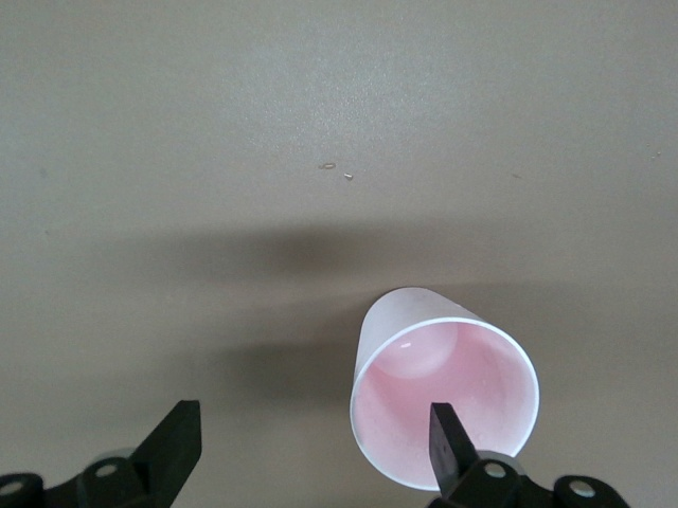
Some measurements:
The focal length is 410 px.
tool tip to the pink cup located at (427, 351): 0.096 m
